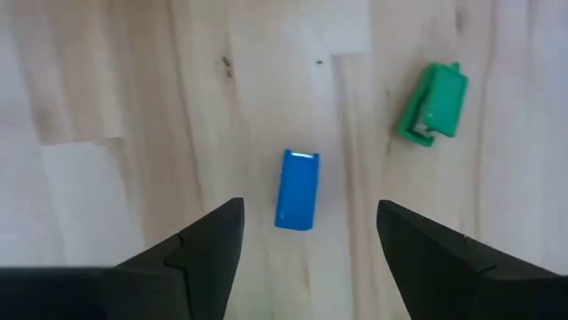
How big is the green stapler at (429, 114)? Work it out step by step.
Physical size ≈ 3.7 cm
Opposite edges: (422, 144), (443, 64)
Apparent size = sqrt((443 - 422)^2 + (144 - 64)^2) = 83 px
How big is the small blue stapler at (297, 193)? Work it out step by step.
Physical size ≈ 3.6 cm
Opposite edges: (293, 229), (302, 153)
Apparent size = sqrt((302 - 293)^2 + (229 - 153)^2) = 77 px
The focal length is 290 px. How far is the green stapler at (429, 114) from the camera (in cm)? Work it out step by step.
Distance = focal length * physical size / apparent size = 290 * 3.7 / 83 = 12.9 cm
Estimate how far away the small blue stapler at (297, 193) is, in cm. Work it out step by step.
Distance = focal length * physical size / apparent size = 290 * 3.6 / 77 = 13.6 cm
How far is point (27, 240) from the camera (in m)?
0.151
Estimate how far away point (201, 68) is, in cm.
14.2
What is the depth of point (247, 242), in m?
0.153
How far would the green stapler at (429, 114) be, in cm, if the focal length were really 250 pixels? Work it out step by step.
Distance = focal length * physical size / apparent size = 250 * 3.7 / 83 = 11.1 cm
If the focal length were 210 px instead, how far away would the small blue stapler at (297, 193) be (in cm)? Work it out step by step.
Distance = focal length * physical size / apparent size = 210 * 3.6 / 77 = 9.8 cm
